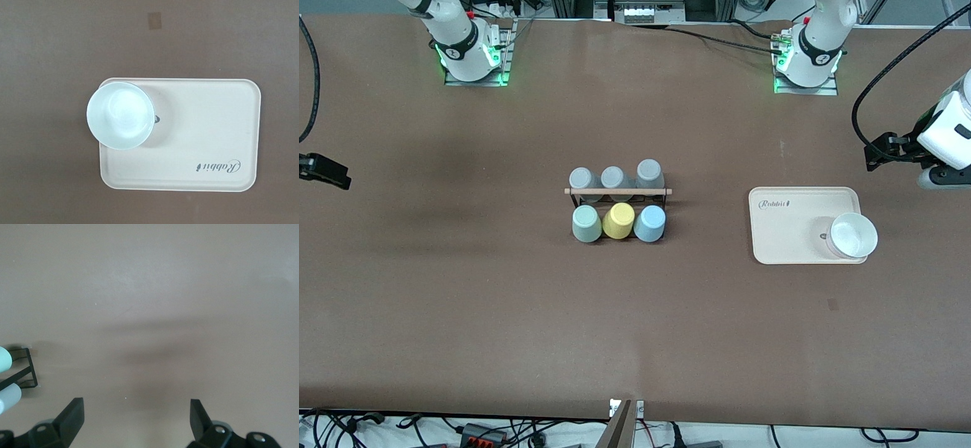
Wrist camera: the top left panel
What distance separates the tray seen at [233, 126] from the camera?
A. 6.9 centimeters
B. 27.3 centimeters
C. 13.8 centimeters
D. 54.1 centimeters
D.
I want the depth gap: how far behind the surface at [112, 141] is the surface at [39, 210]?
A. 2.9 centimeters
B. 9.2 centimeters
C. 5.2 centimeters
B.
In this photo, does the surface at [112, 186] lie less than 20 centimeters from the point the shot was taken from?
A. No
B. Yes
A.
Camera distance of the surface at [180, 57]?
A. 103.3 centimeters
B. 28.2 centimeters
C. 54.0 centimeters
C.
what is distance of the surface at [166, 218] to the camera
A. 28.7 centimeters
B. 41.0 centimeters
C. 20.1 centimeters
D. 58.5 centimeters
D.
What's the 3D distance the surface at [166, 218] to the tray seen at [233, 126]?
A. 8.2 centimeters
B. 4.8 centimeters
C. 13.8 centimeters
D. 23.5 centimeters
D.
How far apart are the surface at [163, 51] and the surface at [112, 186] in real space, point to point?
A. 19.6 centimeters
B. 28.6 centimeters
B.
